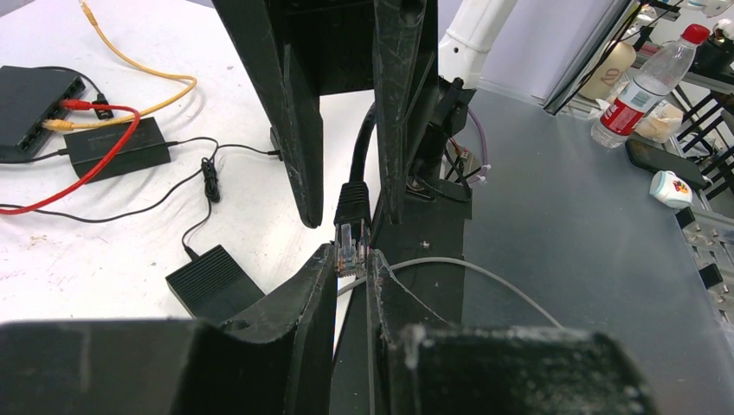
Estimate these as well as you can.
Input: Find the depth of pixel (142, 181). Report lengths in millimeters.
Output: approximately 479 millimeters
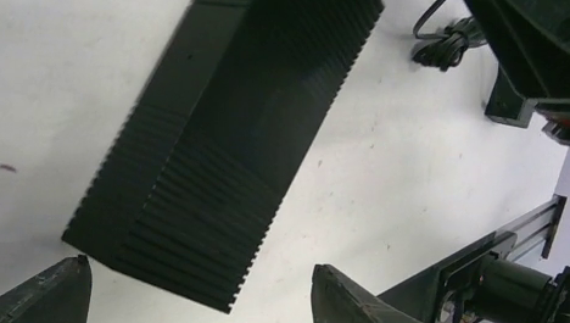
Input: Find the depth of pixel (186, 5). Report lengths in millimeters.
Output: approximately 180 millimeters
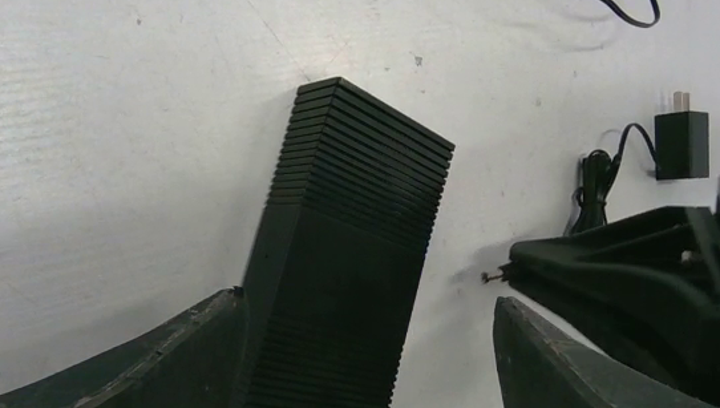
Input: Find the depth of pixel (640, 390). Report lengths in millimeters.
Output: approximately 82 millimeters
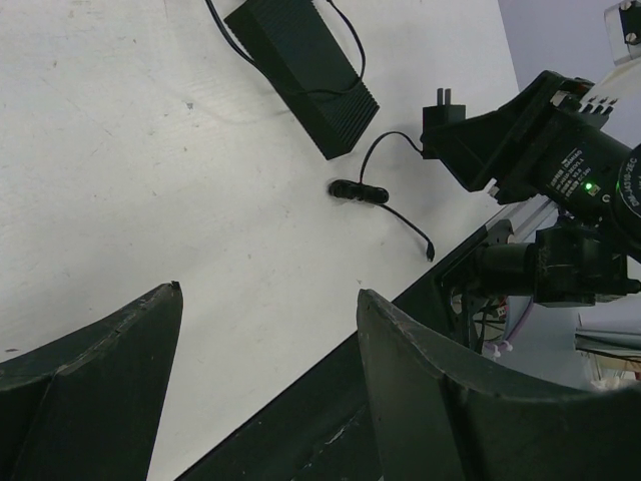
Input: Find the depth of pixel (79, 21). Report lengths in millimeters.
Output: approximately 246 millimeters
